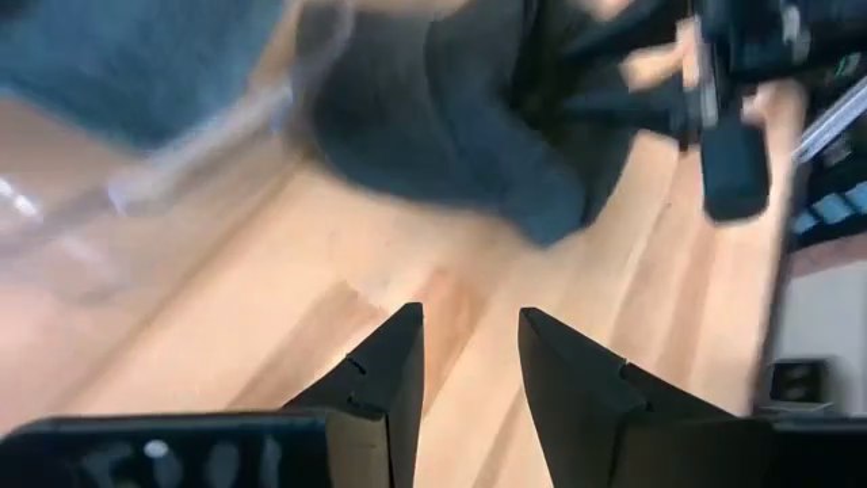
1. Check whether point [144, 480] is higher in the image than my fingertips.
No.
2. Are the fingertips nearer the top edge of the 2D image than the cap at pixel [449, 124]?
No.
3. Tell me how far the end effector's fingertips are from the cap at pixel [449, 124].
Something like 6.9 inches.
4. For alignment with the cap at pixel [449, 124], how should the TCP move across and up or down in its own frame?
Move the gripper 0.2 inches left and 1.4 inches up.
